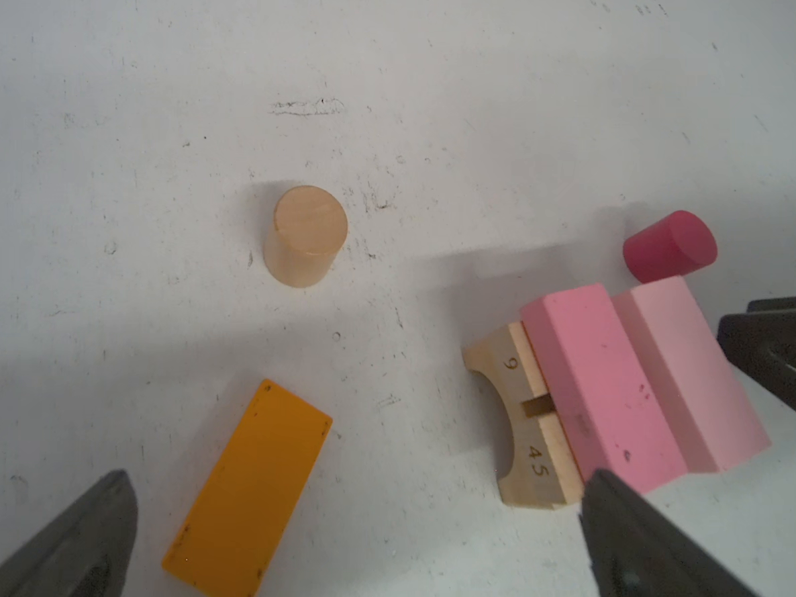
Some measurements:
The estimated depth of the tan cylinder seen at [304, 236] from the camera is 170 mm.
Straight-line distance, the orange bar seen at [248, 489] to the tan arch seen at [523, 424]: 98 mm.
Measured end to end, the tan cylinder seen at [304, 236] is approximately 40 mm.
